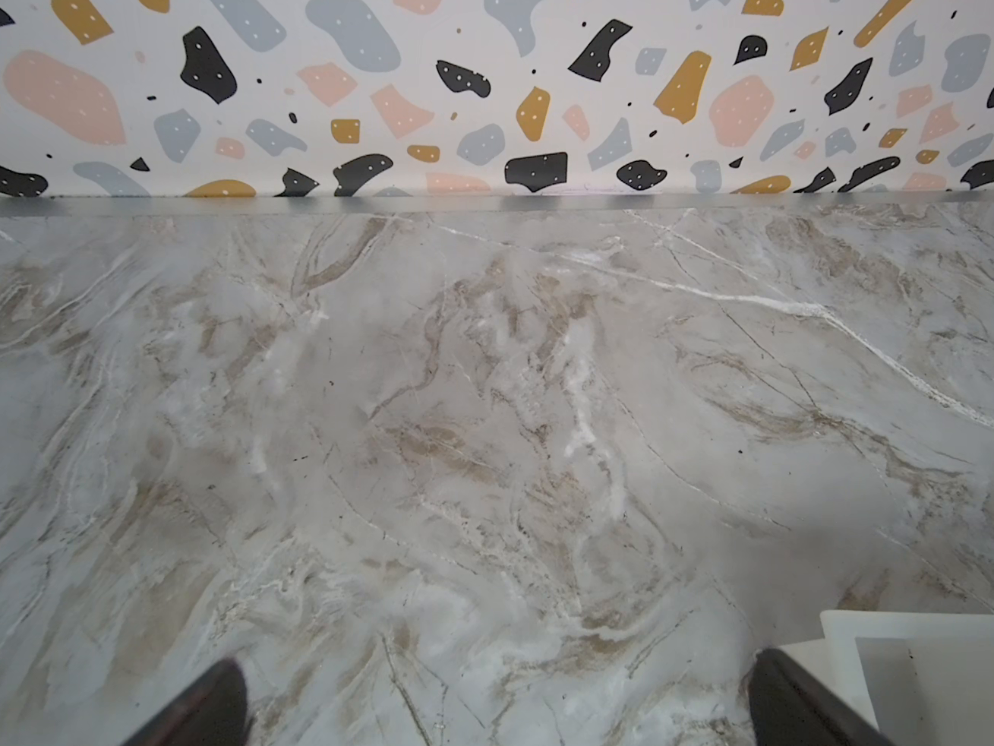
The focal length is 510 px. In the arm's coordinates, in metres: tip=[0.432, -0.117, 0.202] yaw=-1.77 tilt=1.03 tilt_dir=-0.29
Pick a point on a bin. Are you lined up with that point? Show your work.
Bin: at (960, 675)
Going straight down, the gripper lands at: (444, 700)
Gap right in the image ≈ 0.272 m
Gap up in the image ≈ 0.009 m
Image right, in the arm's axes = (cos(yaw), sin(yaw)) = (cos(-1.77), sin(-1.77)) = (-0.198, -0.980)
Image up, in the arm's axes = (-sin(yaw), cos(yaw)) = (0.980, -0.198)
Move = gap right × image right + gap up × image up = 0.272 × (-0.198, -0.980) + 0.009 × (0.980, -0.198) = (-0.045, -0.268) m
New position = tip + move = (0.432, -0.117) + (-0.045, -0.268) = (0.387, -0.385) m
Distance to move = √((-0.045)² + (-0.268)²) = 0.272 m
Lined up (within 0.02 m)? 0.272 ≥ 0.02, so no
